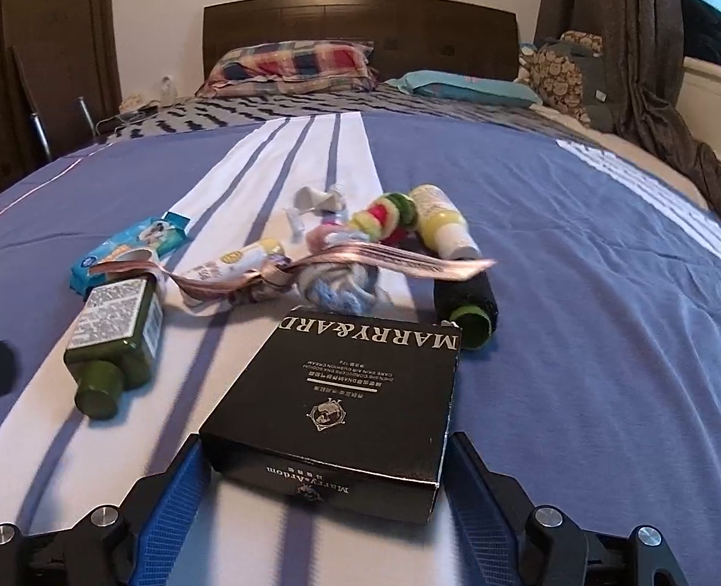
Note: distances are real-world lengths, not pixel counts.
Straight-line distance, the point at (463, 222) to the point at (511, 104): 1371 mm.
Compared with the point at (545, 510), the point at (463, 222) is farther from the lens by 172 mm.
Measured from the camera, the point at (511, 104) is 1293 mm away.
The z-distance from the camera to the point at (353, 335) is 138 mm.
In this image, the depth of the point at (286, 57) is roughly 1247 mm.
